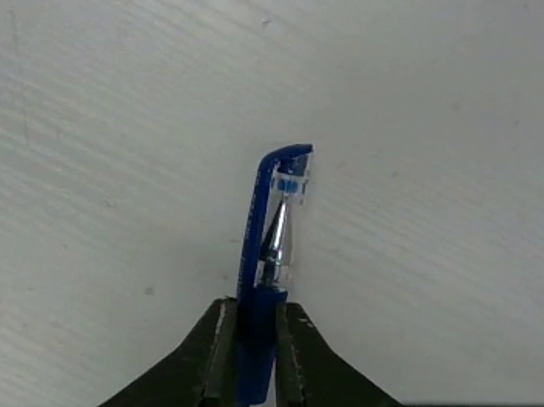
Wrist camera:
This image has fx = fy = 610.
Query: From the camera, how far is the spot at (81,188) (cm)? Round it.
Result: 15 centimetres
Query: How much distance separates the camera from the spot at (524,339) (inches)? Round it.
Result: 7 inches
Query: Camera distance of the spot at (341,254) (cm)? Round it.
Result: 16 centimetres
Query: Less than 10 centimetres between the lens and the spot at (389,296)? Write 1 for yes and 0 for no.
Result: 0
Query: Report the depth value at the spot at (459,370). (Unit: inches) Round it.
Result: 7 inches
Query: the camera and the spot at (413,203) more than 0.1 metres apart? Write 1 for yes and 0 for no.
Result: 1
